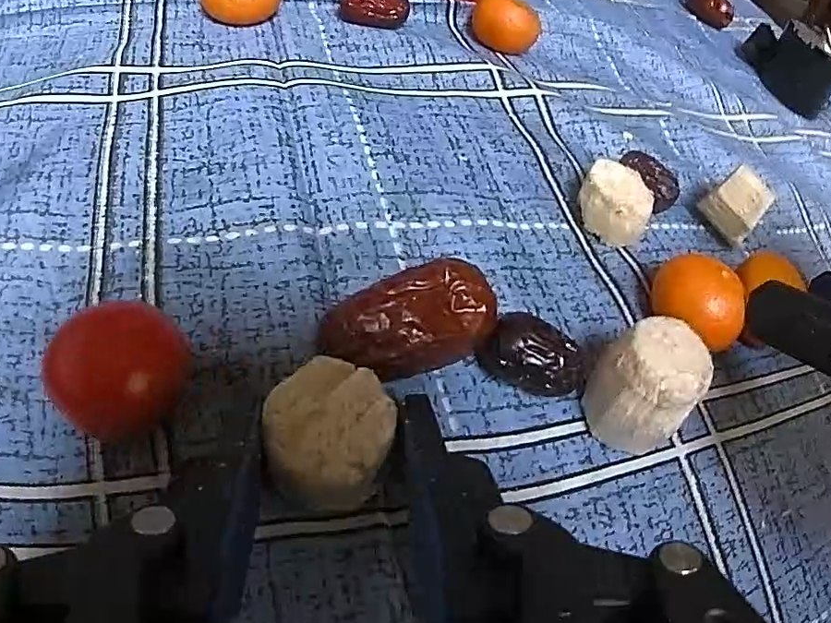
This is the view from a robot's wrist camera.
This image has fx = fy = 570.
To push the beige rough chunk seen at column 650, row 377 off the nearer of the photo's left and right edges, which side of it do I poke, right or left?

left

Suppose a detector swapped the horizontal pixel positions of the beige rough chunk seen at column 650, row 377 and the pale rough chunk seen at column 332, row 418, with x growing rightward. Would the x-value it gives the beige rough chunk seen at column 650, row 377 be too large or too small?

too small

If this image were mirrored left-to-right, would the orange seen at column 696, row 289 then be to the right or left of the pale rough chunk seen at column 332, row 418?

left

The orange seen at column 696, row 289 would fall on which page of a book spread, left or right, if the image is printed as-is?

right

